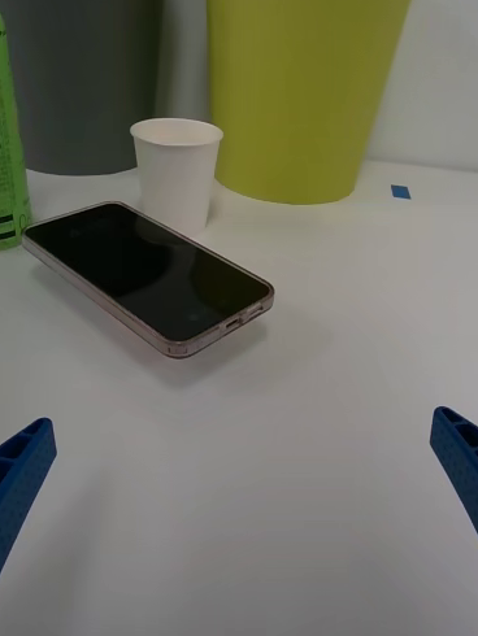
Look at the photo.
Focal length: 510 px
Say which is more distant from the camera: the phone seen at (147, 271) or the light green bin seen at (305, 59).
the light green bin

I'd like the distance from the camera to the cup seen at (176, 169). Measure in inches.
15 inches

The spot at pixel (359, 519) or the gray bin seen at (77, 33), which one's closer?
the spot at pixel (359, 519)

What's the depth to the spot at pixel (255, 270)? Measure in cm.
39 centimetres

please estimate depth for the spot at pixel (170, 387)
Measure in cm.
28 centimetres

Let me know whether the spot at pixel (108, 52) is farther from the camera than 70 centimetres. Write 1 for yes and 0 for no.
0

